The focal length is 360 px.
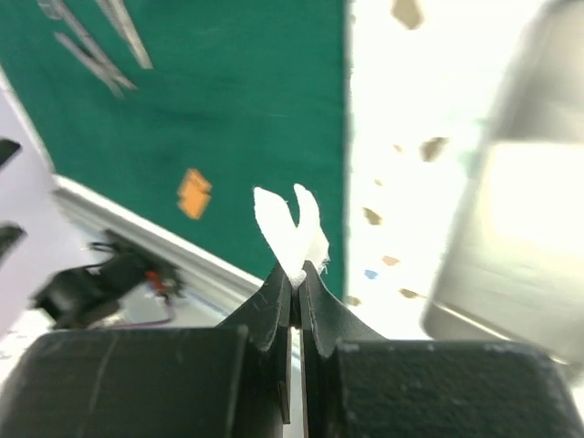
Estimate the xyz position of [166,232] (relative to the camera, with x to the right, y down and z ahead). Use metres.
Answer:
(-0.180, 0.010, 0.486)

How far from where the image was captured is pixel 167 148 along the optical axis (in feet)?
1.186

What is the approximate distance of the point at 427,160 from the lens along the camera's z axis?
8.03 inches

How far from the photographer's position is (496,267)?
21.4 centimetres

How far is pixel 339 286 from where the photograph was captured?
0.311 m

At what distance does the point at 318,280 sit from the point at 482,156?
12.3 centimetres

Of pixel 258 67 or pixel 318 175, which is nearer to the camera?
pixel 258 67

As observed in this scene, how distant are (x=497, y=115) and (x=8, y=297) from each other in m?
0.897

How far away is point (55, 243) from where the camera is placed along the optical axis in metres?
0.762

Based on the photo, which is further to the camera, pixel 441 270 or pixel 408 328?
pixel 408 328

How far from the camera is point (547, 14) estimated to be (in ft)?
0.458

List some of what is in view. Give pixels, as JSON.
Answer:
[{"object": "small white scrap", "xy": [290, 224]}]

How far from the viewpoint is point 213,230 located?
15.60 inches

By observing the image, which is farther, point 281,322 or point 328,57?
point 328,57

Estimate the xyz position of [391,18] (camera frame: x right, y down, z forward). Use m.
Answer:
(0.045, -0.101, 0.174)

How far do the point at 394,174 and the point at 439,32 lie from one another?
0.268ft

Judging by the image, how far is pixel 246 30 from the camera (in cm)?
22.4
